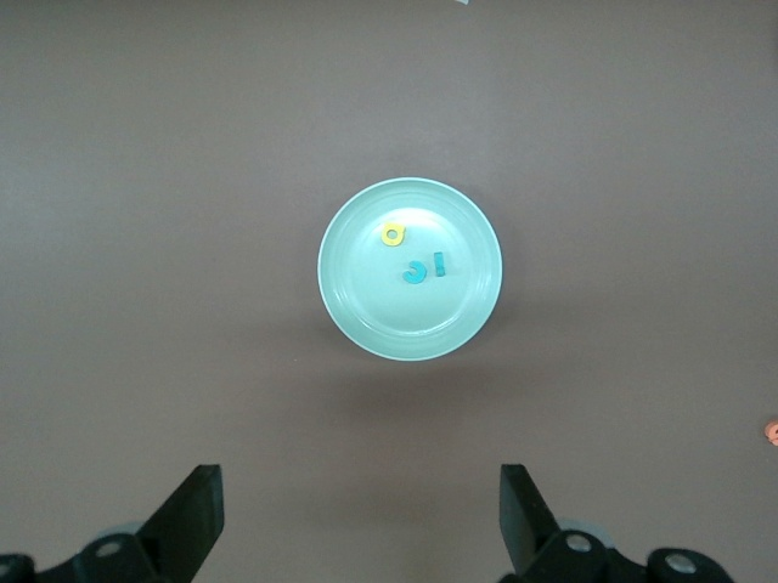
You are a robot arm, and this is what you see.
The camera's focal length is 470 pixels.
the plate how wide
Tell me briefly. 195 millimetres
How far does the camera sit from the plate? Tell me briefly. Approximately 521 millimetres.
